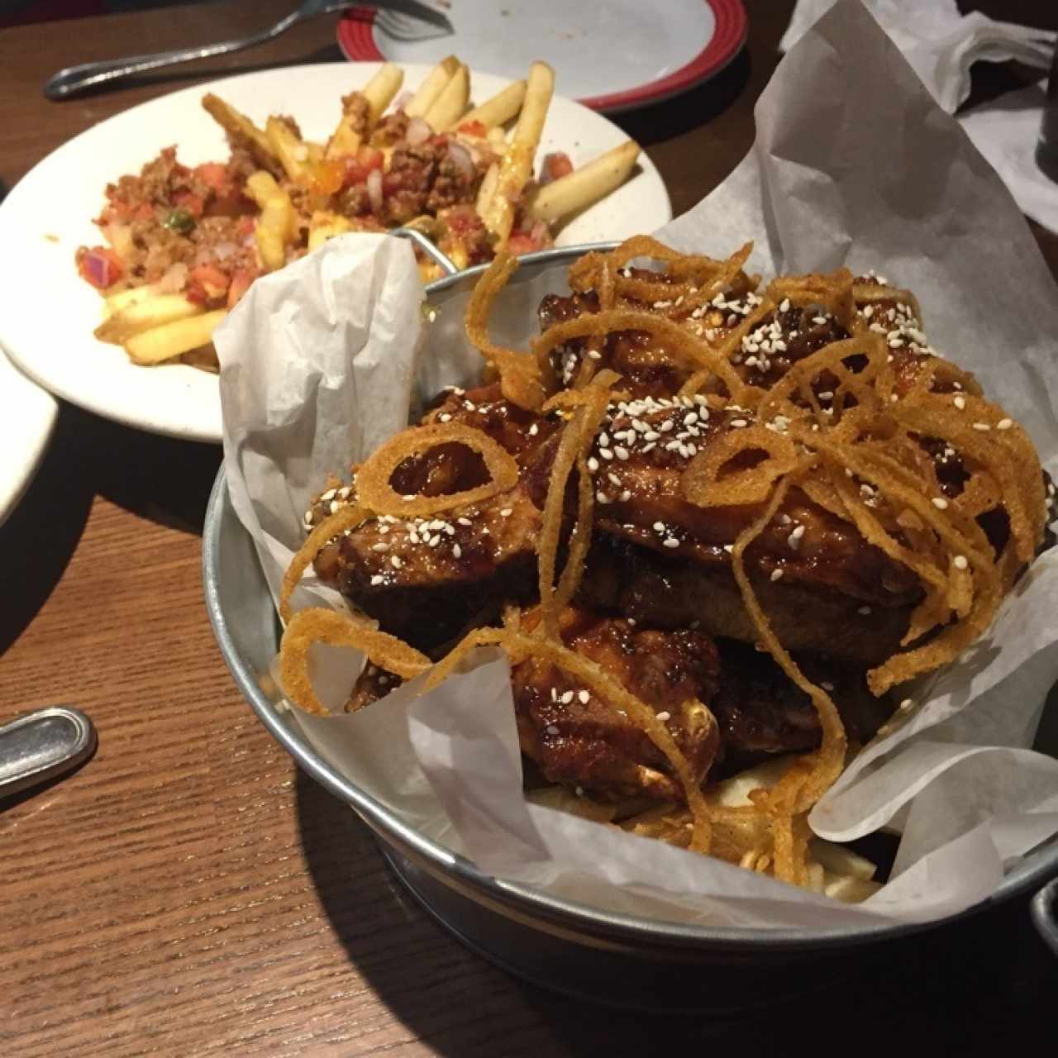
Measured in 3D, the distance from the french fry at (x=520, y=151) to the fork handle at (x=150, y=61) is 20.7 cm.
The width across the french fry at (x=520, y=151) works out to 0.9 cm.
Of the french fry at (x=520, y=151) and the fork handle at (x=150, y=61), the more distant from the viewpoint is the fork handle.
